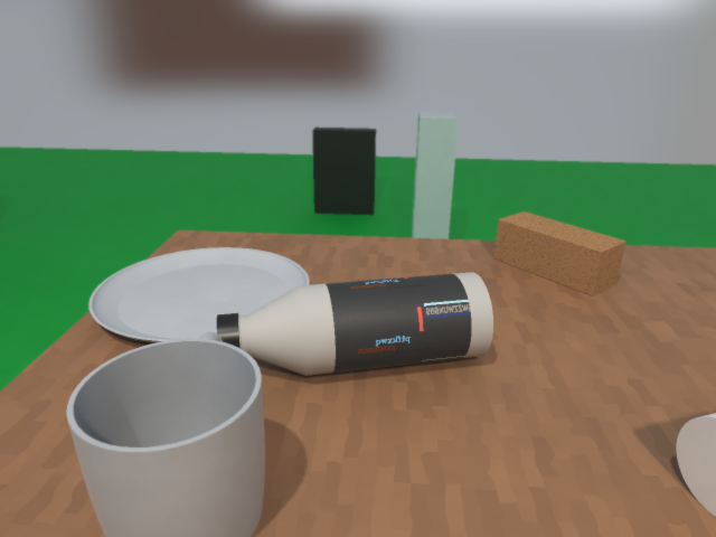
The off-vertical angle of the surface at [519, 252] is 0°.
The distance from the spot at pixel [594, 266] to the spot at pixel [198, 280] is 346 millimeters.
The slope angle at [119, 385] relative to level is 89°.
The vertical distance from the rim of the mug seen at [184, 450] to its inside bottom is 67 millimeters.
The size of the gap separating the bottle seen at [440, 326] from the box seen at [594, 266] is 137 millimeters.
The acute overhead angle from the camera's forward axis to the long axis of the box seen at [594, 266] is 39°.
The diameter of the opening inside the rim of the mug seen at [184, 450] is 72 millimeters.
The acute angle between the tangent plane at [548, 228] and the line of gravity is 88°.
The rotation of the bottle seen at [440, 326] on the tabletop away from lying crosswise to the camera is 12°.
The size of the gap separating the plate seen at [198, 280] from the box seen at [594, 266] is 195 millimeters.
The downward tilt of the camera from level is 24°.
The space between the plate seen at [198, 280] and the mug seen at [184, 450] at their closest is 68 millimeters.
